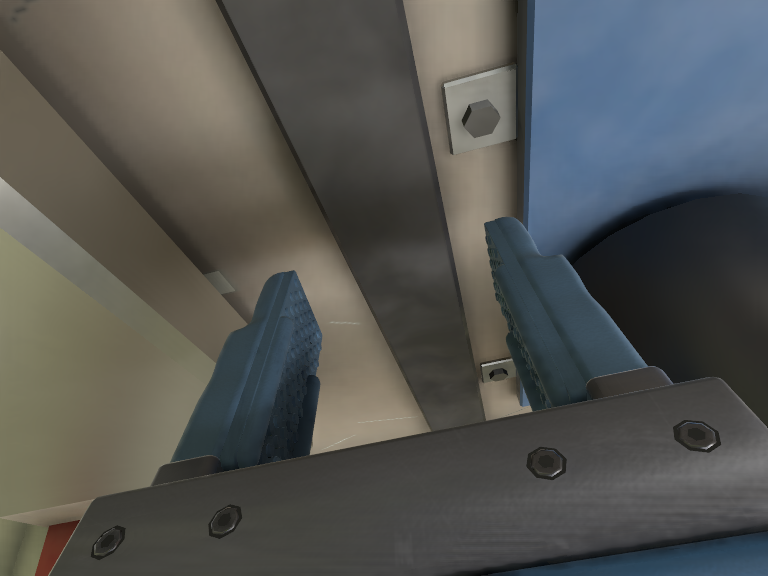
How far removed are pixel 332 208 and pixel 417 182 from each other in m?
0.032

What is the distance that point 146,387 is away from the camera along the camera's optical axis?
0.179 meters

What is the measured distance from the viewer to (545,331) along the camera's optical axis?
0.093 metres

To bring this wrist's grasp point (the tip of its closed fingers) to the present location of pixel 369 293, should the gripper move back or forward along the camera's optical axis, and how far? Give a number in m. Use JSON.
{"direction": "forward", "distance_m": 0.057}

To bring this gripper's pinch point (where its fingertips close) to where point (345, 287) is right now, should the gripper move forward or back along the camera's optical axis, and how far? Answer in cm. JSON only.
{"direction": "forward", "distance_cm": 7.1}

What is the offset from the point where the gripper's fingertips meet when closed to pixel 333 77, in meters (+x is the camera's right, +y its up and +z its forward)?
(-0.019, 0.057, -0.025)

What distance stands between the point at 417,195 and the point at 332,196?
3.0 centimetres

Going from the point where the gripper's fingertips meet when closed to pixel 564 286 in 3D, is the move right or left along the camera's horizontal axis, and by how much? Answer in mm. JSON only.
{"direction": "right", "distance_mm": 36}

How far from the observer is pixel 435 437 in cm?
6.5

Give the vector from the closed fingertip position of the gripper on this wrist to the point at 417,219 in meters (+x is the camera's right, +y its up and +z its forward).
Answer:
(0.008, 0.024, 0.023)

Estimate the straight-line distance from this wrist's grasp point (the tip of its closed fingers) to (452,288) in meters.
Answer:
0.067

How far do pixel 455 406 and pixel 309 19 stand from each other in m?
0.269

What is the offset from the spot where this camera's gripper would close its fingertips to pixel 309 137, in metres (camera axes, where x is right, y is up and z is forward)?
(-0.027, 0.045, -0.010)

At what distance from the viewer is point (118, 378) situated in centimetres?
17.1

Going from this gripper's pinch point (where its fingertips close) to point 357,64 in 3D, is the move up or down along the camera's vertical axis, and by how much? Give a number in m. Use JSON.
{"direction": "up", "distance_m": 0.059}

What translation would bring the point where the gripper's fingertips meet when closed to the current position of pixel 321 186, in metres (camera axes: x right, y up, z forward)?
(-0.026, 0.033, 0.005)

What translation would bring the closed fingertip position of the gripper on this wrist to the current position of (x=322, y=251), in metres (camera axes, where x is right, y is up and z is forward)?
(-0.031, 0.014, 0.049)

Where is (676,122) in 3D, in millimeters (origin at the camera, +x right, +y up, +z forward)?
(97, 55, 154)

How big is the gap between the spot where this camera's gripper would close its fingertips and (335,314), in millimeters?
95

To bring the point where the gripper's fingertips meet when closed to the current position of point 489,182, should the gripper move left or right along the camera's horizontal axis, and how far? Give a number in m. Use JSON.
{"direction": "right", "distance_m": 0.037}
